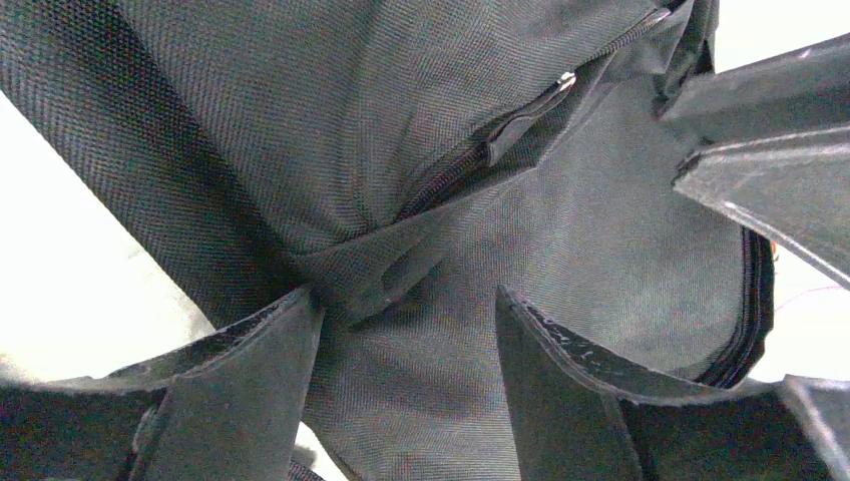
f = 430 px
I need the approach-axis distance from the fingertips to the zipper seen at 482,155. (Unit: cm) approx. 4.6 centimeters
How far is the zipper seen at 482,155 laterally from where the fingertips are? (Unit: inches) right 1.1 inches
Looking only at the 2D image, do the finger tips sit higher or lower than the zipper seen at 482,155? lower
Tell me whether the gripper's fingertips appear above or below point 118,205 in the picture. below
